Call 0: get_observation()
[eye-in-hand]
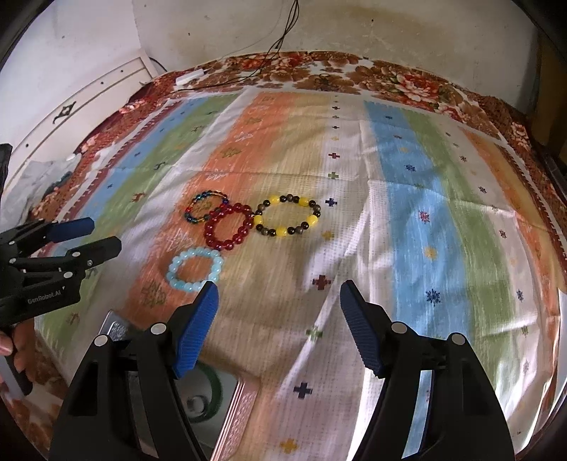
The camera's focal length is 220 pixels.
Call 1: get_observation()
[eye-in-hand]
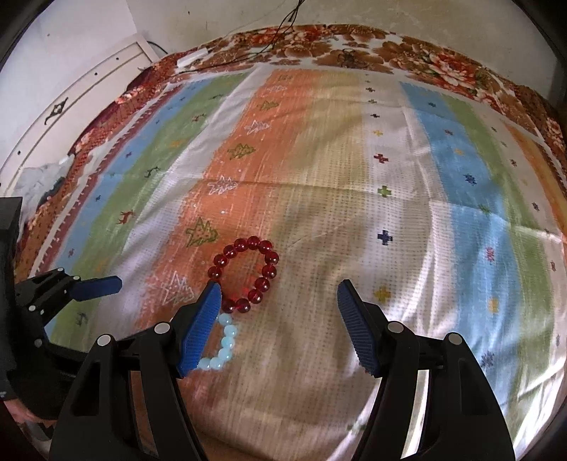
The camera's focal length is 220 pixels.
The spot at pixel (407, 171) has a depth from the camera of 23.2 centimetres.
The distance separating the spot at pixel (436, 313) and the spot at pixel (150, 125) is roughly 61.4 centimetres.
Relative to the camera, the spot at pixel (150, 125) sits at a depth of 40.3 centimetres.
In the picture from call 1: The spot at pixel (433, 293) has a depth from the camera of 15.9 centimetres.
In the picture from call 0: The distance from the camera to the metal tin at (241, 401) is 11.2 centimetres.
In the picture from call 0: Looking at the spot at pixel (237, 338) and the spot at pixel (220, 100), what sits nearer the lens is the spot at pixel (237, 338).
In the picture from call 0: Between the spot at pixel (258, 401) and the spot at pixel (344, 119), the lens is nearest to the spot at pixel (258, 401).
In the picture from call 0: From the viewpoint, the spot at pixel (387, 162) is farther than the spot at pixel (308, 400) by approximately 19.2 centimetres.
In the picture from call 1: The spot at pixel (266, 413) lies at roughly 12.8 centimetres from the camera.
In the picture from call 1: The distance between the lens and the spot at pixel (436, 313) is 15.0 centimetres.
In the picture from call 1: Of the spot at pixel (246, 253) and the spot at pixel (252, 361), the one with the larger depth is the spot at pixel (246, 253).
